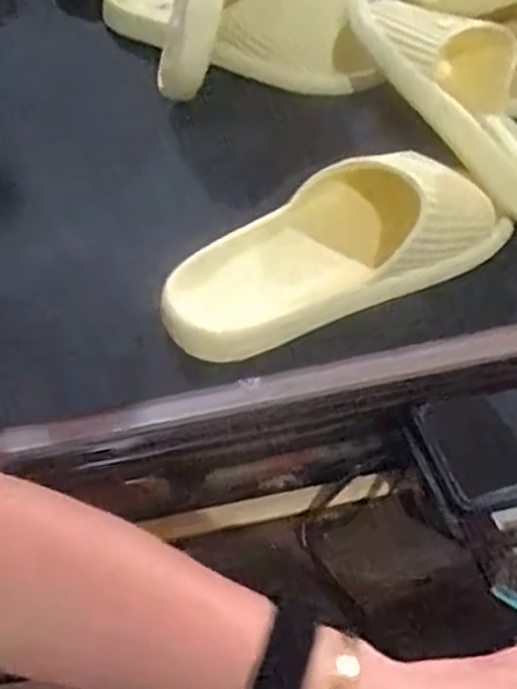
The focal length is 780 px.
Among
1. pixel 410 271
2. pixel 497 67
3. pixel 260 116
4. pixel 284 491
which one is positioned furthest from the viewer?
pixel 260 116

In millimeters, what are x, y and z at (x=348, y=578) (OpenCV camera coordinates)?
(57, 148, 494)

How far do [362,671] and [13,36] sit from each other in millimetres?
583

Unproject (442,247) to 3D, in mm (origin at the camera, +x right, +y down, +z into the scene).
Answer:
(111, -59, 474)

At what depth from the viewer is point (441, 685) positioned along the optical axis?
32.8cm

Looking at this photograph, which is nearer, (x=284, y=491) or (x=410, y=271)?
(x=410, y=271)

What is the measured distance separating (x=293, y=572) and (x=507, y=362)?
0.19 metres

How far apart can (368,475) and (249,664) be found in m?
0.23

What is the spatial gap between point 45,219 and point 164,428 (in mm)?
234

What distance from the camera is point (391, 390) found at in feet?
1.53

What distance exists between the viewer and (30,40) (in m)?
0.65

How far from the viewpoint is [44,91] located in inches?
23.90

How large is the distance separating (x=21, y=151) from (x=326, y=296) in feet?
0.95

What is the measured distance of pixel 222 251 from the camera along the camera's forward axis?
47.7 cm

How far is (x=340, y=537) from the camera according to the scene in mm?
500

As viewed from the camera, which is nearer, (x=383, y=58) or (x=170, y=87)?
(x=383, y=58)

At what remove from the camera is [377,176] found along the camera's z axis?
1.617 ft

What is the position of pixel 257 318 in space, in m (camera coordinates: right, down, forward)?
(0.000, -0.014, 0.438)

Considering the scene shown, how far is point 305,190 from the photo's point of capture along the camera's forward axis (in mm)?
496

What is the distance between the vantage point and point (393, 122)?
647 millimetres

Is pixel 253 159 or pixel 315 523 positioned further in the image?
pixel 253 159

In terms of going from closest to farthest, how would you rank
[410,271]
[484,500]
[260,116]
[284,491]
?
[484,500] < [410,271] < [284,491] < [260,116]

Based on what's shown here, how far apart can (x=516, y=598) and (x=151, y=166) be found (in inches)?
16.10
